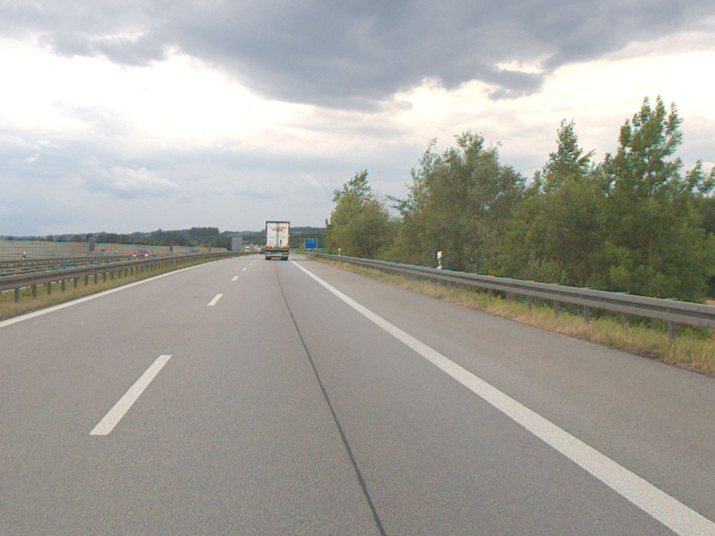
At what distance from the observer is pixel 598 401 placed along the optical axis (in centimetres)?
1067

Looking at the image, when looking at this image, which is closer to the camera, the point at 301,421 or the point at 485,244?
the point at 301,421

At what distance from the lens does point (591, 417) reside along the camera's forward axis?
9.59 m

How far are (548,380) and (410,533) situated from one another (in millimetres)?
6762

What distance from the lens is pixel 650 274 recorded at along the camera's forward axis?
115ft

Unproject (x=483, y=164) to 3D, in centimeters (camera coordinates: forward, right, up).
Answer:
(4602, 546, 429)

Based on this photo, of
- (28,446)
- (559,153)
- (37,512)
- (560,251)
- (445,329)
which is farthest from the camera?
(559,153)

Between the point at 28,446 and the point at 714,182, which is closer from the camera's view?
the point at 28,446

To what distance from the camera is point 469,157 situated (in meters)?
47.3

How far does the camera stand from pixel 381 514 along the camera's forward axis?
597 cm

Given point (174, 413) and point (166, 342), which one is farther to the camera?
point (166, 342)

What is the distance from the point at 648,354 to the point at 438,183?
31.8m

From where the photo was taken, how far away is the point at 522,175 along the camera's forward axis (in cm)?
4862

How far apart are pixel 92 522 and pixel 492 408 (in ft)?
16.8

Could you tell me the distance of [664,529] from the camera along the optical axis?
5.90m

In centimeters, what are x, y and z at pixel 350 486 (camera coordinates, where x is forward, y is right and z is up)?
(670, -4, -131)

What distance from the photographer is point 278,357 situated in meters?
14.1

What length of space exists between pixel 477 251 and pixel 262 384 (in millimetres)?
33248

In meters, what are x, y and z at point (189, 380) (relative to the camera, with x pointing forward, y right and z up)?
(11.61, -1.87, -1.19)

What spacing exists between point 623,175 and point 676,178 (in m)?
1.73

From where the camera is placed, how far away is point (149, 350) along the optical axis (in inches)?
581

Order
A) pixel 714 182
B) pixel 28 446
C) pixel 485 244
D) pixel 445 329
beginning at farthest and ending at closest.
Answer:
pixel 485 244 > pixel 714 182 > pixel 445 329 > pixel 28 446

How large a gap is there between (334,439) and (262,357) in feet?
19.5
